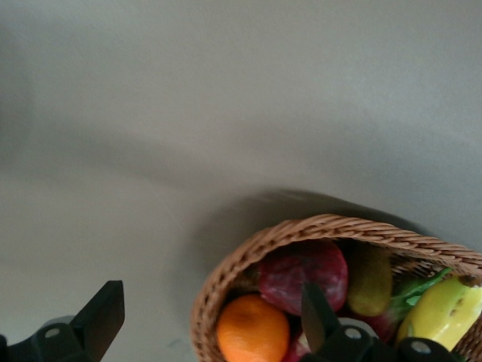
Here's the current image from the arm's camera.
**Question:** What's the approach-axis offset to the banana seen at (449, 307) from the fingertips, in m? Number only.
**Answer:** 0.086

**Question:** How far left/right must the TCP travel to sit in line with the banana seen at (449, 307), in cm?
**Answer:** right by 19.1

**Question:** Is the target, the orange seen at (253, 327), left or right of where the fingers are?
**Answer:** right

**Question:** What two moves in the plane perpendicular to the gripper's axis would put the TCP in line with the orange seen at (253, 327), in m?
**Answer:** right by 0.031, then down by 0.086

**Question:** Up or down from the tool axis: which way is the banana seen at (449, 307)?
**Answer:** down

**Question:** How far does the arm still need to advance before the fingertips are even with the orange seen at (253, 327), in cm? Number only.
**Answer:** 12.0

